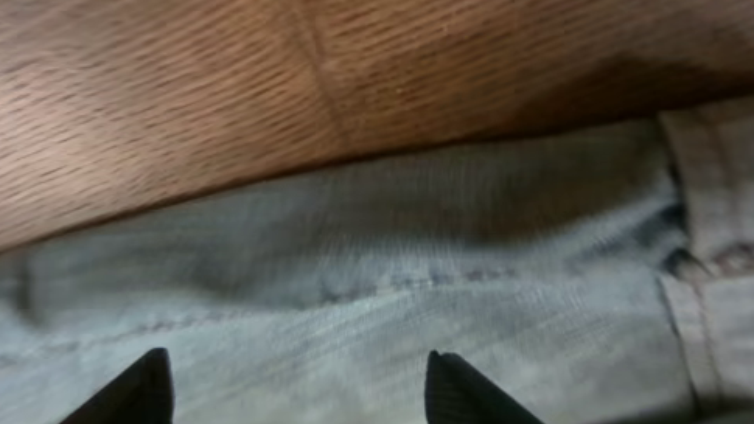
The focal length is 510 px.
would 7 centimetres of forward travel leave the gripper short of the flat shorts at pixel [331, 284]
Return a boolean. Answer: False
